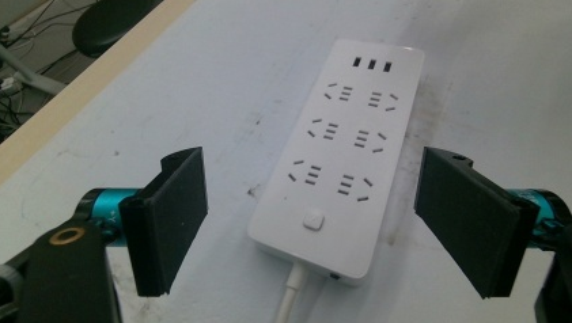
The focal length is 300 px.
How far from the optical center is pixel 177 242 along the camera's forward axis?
0.084 metres

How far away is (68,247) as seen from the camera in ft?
0.201

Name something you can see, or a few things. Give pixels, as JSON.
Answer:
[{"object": "white cord", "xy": [288, 300]}]

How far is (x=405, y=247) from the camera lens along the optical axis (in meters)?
0.212

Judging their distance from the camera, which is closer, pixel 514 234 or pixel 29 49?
pixel 514 234

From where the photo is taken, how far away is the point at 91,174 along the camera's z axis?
0.291 m

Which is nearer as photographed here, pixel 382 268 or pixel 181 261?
pixel 181 261

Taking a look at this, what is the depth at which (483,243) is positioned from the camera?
7.7 cm

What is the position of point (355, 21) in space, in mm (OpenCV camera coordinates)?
(83, -168, 351)

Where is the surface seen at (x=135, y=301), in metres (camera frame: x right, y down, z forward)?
(-0.114, 0.106, 0.220)

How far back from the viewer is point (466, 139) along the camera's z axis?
0.250 metres

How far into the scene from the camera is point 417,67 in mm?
261

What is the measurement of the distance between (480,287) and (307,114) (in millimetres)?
191

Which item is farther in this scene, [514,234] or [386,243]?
[386,243]

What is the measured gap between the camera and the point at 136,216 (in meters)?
0.070

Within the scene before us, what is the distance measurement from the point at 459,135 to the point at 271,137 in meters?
0.166

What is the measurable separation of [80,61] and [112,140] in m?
1.609

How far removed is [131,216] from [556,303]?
0.098m
